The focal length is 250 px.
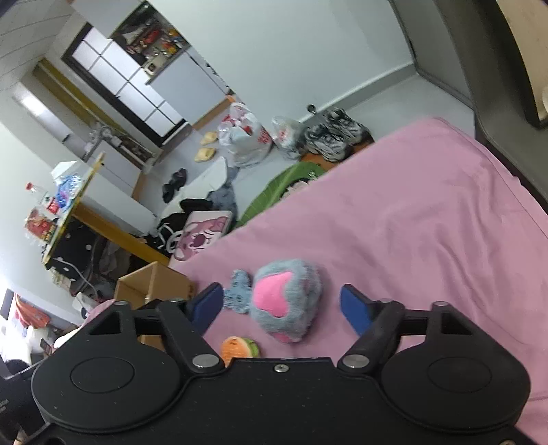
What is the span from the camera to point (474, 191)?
220mm

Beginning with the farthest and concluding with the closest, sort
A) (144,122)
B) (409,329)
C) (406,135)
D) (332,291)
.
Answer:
(144,122) → (406,135) → (332,291) → (409,329)

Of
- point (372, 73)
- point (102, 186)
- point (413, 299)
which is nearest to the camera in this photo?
point (413, 299)

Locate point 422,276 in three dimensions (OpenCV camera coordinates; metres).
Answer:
(0.141, 0.051, 0.226)

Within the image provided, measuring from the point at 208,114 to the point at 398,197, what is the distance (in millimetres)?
2414

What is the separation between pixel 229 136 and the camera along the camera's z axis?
1254mm

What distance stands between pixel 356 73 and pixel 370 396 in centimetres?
136.6

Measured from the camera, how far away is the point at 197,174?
1.79 meters

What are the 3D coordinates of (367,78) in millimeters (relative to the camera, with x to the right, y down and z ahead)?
(440, -760, 1108)

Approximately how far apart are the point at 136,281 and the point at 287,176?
0.89 m

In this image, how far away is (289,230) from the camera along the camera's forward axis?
1.214ft

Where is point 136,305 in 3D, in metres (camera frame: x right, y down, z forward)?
(-0.301, 0.166, 0.447)

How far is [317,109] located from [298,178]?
16.17 inches

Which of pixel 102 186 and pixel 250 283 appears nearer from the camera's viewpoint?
pixel 250 283

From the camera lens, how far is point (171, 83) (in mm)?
1939

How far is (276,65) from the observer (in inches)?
40.28

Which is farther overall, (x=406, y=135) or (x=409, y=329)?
(x=406, y=135)

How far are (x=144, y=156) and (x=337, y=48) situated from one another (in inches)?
105.86

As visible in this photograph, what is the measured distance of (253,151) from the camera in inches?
52.59

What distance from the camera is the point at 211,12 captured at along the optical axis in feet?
2.54

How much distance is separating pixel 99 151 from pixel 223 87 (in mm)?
1494

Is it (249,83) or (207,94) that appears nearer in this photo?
(249,83)

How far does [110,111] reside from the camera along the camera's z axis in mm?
2344
